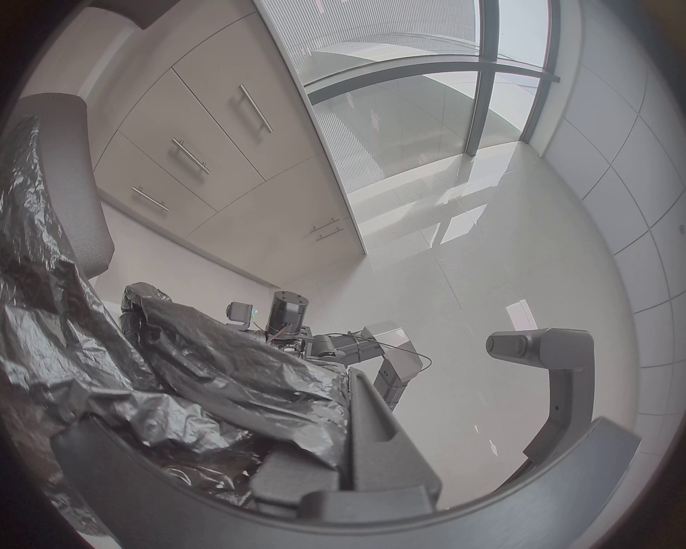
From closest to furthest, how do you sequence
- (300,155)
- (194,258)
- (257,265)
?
(300,155) → (194,258) → (257,265)

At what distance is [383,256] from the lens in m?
1.20

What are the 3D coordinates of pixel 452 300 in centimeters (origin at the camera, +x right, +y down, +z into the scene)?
(65.3, 14.4, 99.7)

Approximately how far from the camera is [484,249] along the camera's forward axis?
1.03 m

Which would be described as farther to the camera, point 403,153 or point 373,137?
point 403,153

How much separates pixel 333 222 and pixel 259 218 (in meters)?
0.34

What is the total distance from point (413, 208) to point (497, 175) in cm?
87.3

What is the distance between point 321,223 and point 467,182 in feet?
4.11

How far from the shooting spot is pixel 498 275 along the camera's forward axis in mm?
951

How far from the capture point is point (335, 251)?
3.667 ft

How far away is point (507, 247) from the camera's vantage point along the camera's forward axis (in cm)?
97.9

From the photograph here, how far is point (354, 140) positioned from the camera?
1.00 metres

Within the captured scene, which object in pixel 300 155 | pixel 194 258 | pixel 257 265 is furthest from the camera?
pixel 257 265

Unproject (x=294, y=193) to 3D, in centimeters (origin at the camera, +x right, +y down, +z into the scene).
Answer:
(-18.1, -30.9, 64.8)

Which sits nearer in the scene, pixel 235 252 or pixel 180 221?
pixel 180 221

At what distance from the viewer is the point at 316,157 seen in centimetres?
54.2

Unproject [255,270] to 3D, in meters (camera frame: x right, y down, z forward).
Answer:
(-0.506, -0.036, 1.023)

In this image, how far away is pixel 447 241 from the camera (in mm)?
1113

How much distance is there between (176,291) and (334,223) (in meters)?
0.78

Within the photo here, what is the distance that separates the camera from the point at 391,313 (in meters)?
1.08

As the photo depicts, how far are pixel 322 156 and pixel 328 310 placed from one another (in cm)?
89.8

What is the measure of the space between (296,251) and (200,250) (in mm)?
506

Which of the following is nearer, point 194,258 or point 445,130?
point 194,258
